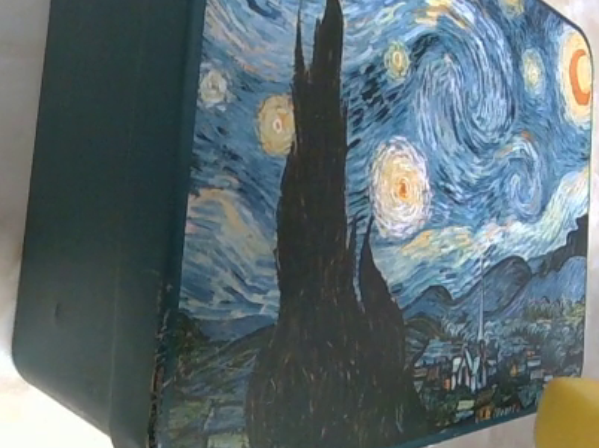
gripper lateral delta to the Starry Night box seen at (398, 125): 35 millimeters right.
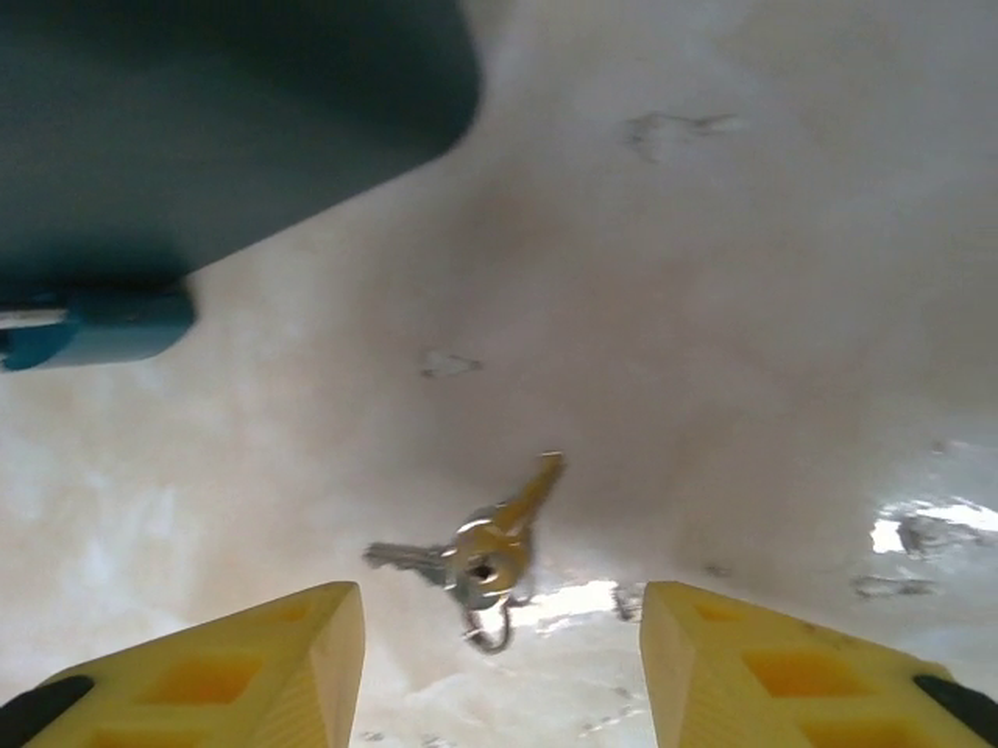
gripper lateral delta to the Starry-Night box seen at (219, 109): 29 millimeters left.
